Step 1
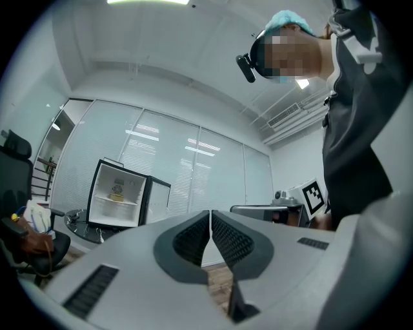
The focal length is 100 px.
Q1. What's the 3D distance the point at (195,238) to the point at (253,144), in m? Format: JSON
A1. {"result_m": 2.74}

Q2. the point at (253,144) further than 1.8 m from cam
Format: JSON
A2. {"result": true}

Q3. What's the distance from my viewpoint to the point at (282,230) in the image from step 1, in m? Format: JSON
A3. {"result_m": 0.05}

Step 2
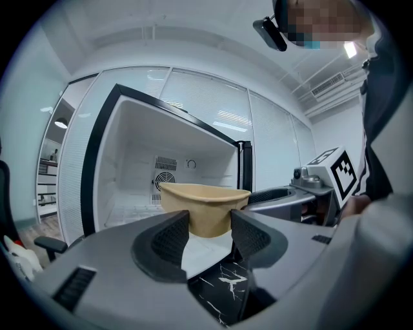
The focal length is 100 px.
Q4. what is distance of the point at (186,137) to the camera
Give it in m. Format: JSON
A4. {"result_m": 0.28}

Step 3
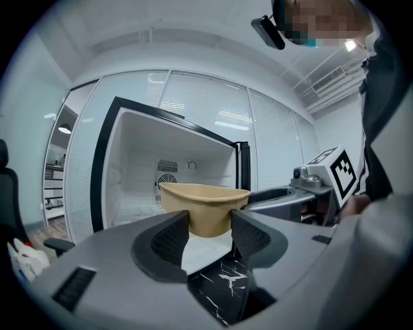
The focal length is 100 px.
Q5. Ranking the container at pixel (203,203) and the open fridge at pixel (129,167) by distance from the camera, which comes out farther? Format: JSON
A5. {"result": "open fridge"}

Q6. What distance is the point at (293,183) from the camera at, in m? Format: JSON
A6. {"result_m": 0.15}

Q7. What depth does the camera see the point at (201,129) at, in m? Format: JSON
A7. {"result_m": 0.27}

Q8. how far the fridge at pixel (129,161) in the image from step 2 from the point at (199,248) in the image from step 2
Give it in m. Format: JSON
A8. {"result_m": 0.42}

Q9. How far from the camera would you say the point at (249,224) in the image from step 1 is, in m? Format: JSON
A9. {"result_m": 0.07}

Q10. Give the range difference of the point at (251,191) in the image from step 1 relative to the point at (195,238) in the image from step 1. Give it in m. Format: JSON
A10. {"result_m": 1.85}

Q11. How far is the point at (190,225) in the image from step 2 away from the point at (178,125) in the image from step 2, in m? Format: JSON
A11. {"result_m": 0.21}

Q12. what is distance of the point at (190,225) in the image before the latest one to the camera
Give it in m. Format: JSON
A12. {"result_m": 0.09}

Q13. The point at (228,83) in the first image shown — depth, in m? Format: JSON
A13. {"result_m": 1.82}

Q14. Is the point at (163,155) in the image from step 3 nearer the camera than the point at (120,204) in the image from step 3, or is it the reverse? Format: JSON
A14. {"result": "point at (120,204) in the image from step 3"}

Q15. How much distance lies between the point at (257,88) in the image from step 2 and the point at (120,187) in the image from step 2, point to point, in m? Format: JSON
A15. {"result_m": 2.00}

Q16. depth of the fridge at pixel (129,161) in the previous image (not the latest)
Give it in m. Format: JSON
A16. {"result_m": 0.29}

